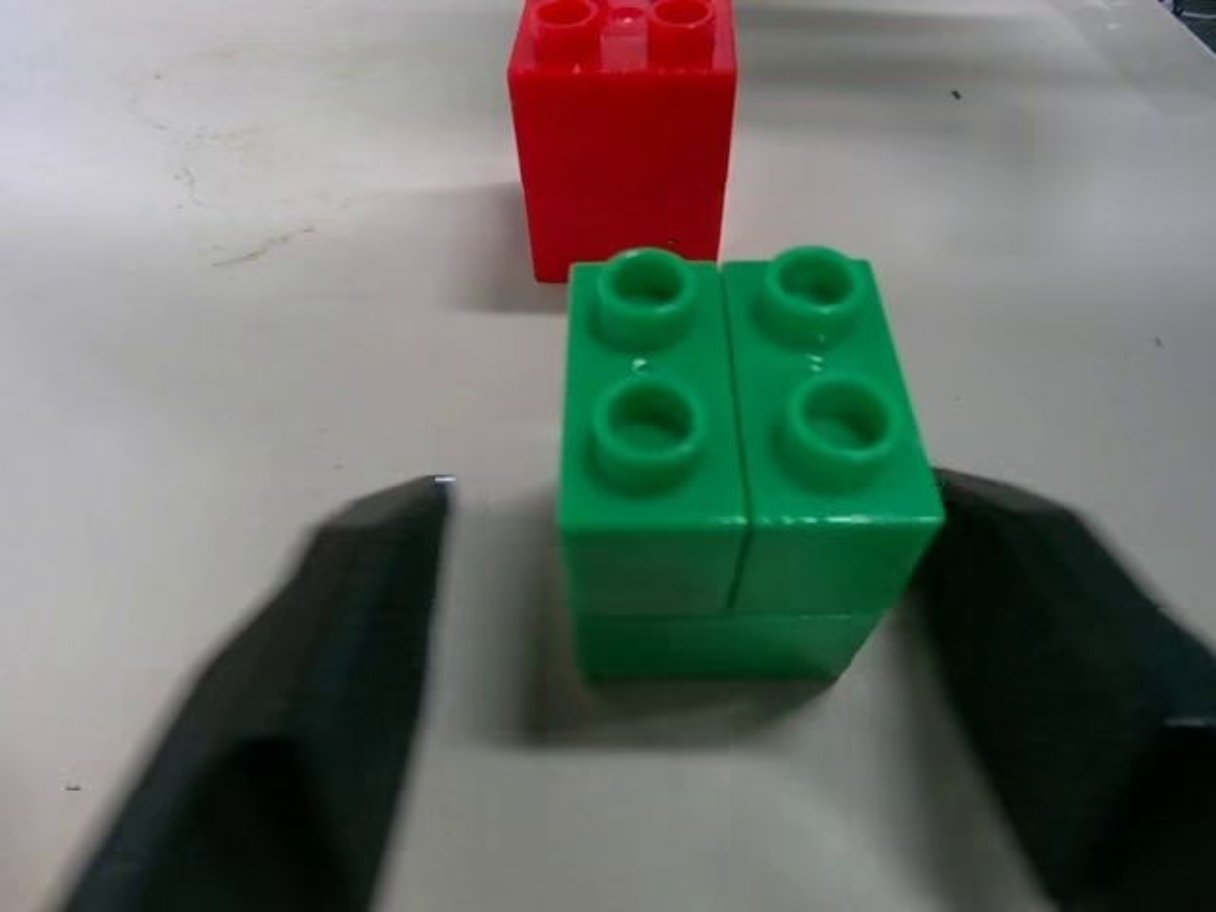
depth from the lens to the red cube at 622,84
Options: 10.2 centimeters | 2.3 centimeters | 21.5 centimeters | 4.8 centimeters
10.2 centimeters
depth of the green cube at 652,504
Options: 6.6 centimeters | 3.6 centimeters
6.6 centimeters
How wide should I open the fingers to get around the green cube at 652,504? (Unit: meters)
0.016 meters
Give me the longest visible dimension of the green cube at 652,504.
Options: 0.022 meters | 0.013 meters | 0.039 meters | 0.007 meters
0.039 meters
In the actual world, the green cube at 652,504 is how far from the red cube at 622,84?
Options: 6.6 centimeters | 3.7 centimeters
6.6 centimeters
